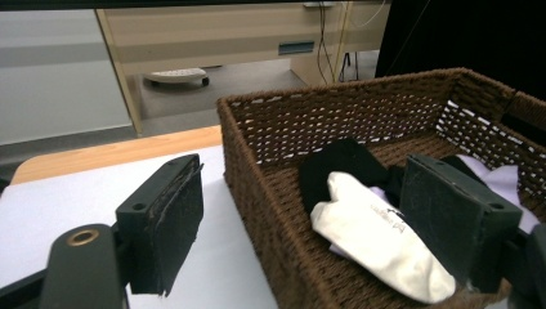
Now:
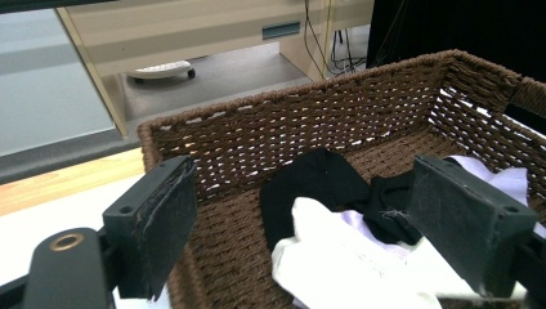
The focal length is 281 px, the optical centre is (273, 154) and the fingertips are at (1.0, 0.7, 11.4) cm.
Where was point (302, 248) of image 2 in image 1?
[338, 208]
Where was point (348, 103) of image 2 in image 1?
[373, 103]
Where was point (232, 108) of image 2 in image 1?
[287, 95]
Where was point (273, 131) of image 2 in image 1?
[313, 120]
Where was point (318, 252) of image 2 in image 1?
[352, 211]
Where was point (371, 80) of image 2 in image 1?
[394, 85]
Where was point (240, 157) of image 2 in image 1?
[283, 139]
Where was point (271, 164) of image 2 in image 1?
[304, 149]
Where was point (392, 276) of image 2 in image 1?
[409, 233]
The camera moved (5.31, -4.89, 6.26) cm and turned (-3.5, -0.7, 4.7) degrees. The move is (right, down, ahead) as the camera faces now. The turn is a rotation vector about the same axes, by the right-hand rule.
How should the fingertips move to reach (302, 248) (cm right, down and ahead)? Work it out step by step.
Same point in image 1: (338, 208)
Lens distortion: small
With the camera's turn undone = (338, 208) rotated by (3.5, 0.7, -4.7) degrees = (344, 185)
Shift in y = 185 - 248 = -63 px
Pixels from centre = 185 - 154 = 31 px
Depth = (focal length * move down - pixels from centre * move ahead) / shift = (281 * (-4.89) - 31 * 6.26) / (-63) = (-1374.09 - 194.06) / (-63) = -1568.15 / (-63) = 24.9 cm
Right of the camera = (x - centre x) * depth / focal length = (302 - 273) * 24.9 / 281 = 2.6 cm
Down from the camera = (y - centre y) * depth / focal length = (248 - 154) * 24.9 / 281 = 8.3 cm
Offset = (right, down, depth) - fingertips = (2.6, 8.3, 24.9) - (1.0, 0.7, 11.4) = (1.6, 7.6, 13.5) cm
Between the fingers? no
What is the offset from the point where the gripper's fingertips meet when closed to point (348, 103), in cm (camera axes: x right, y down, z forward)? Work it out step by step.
Same point in image 1: (373, 103)
Lens distortion: small
With the camera's turn undone = (373, 103) rotated by (3.5, 0.7, -4.7) degrees = (373, 76)
Shift in y = 76 - 103 = -27 px
Pixels from centre = 76 - 154 = -78 px
Depth = (focal length * move down - pixels from centre * move ahead) / shift = (281 * (-4.89) - (-78) * 6.26) / (-27) = (-1374.09 - (-488.28)) / (-27) = -885.81 / (-27) = 32.8 cm
Right of the camera = (x - centre x) * depth / focal length = (348 - 273) * 32.8 / 281 = 8.8 cm
Down from the camera = (y - centre y) * depth / focal length = (103 - 154) * 32.8 / 281 = -6.0 cm
Offset = (right, down, depth) - fingertips = (8.8, -6.0, 32.8) - (1.0, 0.7, 11.4) = (7.8, -6.7, 21.4) cm
Between the fingers? no
